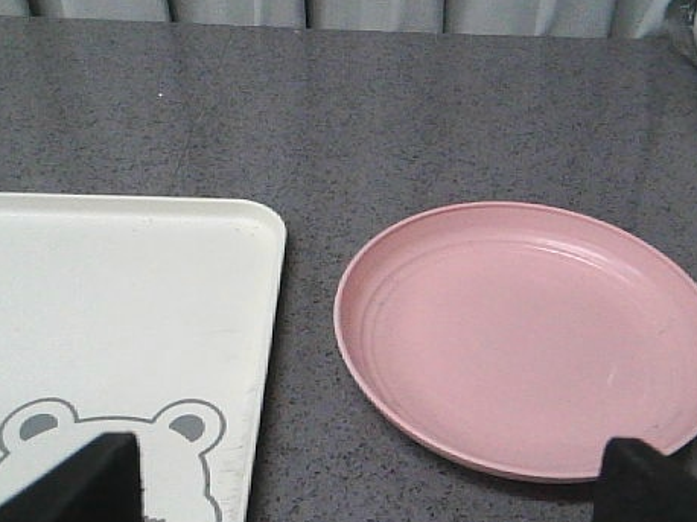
Compute the distance along the gripper's forward axis from the finger tips to the round pink plate located at [519, 334]. I need it in centimetres. 27.7 cm
How much do the fingers need to go left or right to get in line with the round pink plate located at [519, 334]? I need it in centimetres. 8.2 cm to the right
